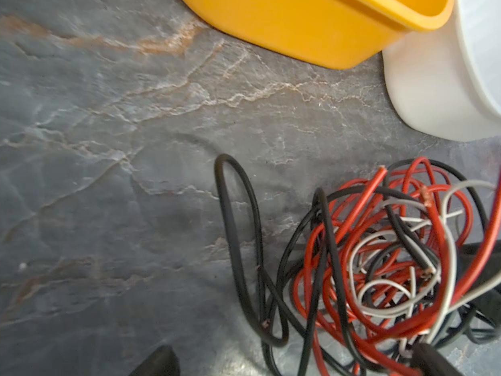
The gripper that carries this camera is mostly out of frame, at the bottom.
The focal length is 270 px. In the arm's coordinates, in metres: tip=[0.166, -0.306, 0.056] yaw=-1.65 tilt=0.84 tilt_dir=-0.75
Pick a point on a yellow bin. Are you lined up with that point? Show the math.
Yellow bin: pixel (327, 18)
Where the gripper would land if it went straight down: (233, 334)
Offset right in the picture ≈ 0.021 m
Offset up in the picture ≈ 0.136 m
Picture right, in the arm's axes = (cos(yaw), sin(yaw)) = (cos(-1.65), sin(-1.65)) = (-0.079, -0.997)
Picture up, in the arm's axes = (-sin(yaw), cos(yaw)) = (0.997, -0.079)
Move = offset right × picture right + offset up × picture up = 0.021 × (-0.079, -0.997) + 0.136 × (0.997, -0.079) = (0.134, -0.032) m
Target = tip + move = (0.166, -0.306) + (0.134, -0.032) = (0.300, -0.338) m
Distance to move = √(0.134² + (-0.032)²) = 0.138 m
Lined up (within 0.02 m)? 0.138 ≥ 0.02, so no
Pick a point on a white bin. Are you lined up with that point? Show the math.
White bin: pixel (458, 72)
Where the gripper would land if it went straight down: (233, 334)
Offset right in the picture ≈ 0.114 m
Offset up in the picture ≈ 0.137 m
Picture right, in the arm's axes = (cos(yaw), sin(yaw)) = (cos(-1.65), sin(-1.65)) = (-0.079, -0.997)
Picture up, in the arm's axes = (-sin(yaw), cos(yaw)) = (0.997, -0.079)
Move = offset right × picture right + offset up × picture up = 0.114 × (-0.079, -0.997) + 0.137 × (0.997, -0.079) = (0.128, -0.124) m
Target = tip + move = (0.166, -0.306) + (0.128, -0.124) = (0.294, -0.430) m
Distance to move = √(0.128² + (-0.124)²) = 0.178 m
Lined up (within 0.02 m)? 0.178 ≥ 0.02, so no
